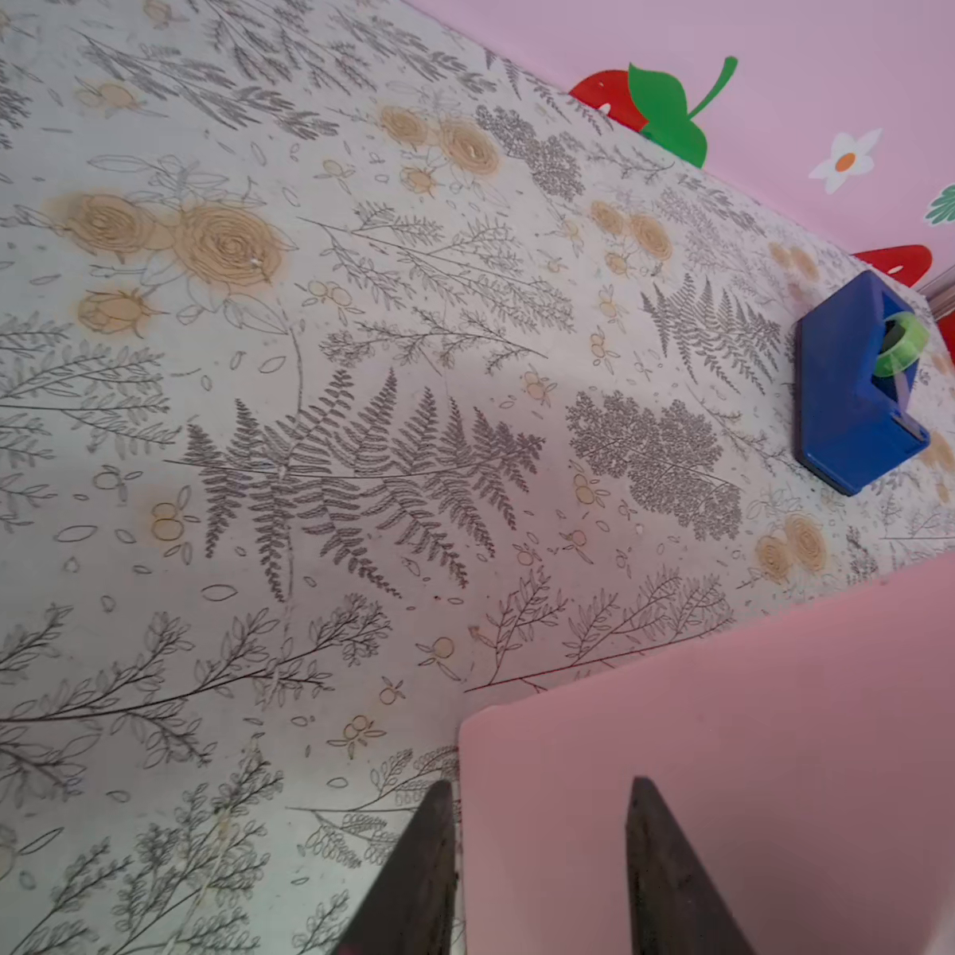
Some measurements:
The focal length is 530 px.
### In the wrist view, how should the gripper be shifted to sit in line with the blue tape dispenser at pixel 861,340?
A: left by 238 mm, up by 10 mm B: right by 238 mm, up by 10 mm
B

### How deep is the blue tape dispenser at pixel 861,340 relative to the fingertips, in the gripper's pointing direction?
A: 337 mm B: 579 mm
A

